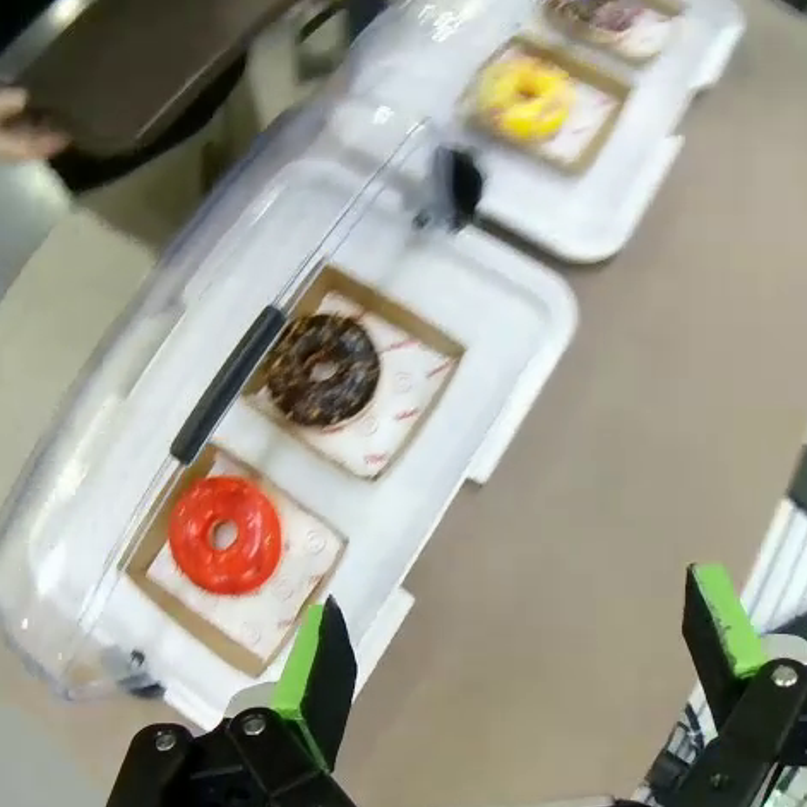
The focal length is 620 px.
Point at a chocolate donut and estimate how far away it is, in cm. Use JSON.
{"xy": [324, 367], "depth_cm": 47.6}
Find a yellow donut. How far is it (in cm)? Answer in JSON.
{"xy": [525, 96], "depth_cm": 54.4}
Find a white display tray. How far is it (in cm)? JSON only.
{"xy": [511, 310], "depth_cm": 51.3}
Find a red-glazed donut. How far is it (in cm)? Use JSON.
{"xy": [232, 569], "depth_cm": 43.0}
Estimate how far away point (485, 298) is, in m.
0.514
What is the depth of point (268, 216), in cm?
34.8
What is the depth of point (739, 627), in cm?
11.4
